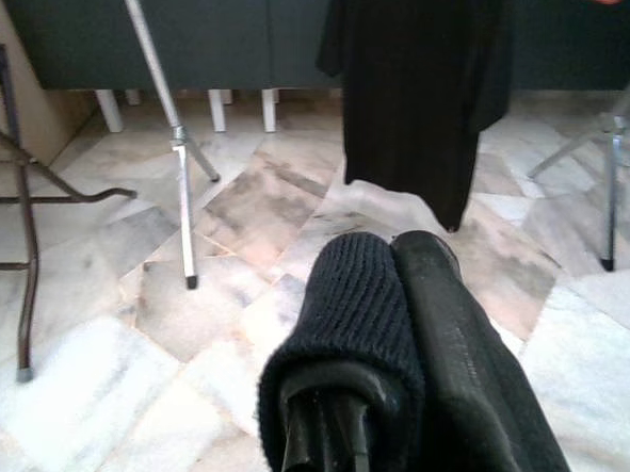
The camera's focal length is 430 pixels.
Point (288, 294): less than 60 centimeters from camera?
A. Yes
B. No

B

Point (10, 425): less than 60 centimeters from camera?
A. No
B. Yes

A

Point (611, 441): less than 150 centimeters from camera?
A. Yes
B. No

A

